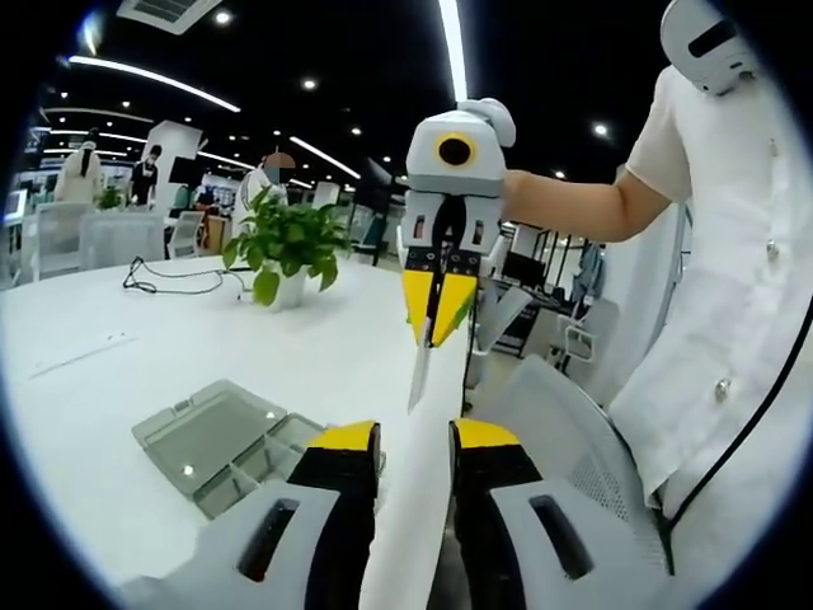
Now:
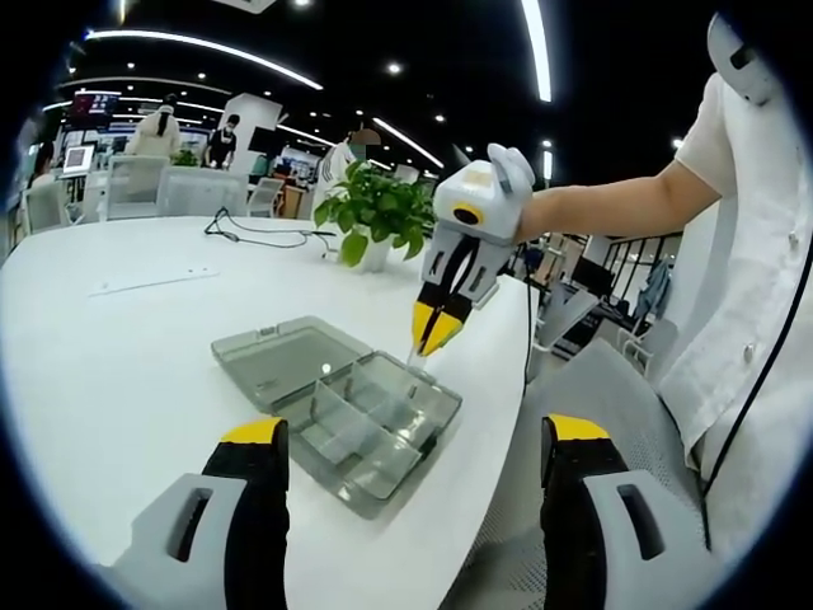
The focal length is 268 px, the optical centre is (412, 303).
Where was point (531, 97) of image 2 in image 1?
[447, 101]
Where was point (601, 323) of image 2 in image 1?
[539, 313]
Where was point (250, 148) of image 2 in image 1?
[171, 180]
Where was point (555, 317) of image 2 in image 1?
[491, 317]
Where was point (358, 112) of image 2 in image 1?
[276, 132]
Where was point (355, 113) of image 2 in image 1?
[272, 134]
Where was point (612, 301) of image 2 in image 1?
[547, 290]
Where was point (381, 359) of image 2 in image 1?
[296, 421]
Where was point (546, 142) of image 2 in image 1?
hidden
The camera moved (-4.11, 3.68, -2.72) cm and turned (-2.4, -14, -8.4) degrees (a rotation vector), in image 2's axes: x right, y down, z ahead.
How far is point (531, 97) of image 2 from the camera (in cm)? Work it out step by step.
Same point in image 1: (447, 101)
Lens distortion: too large to triangulate
Depth ≈ 241.4 cm
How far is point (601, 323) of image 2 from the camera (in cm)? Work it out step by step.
Same point in image 1: (539, 313)
Lens distortion: too large to triangulate
Depth ≈ 235.9 cm
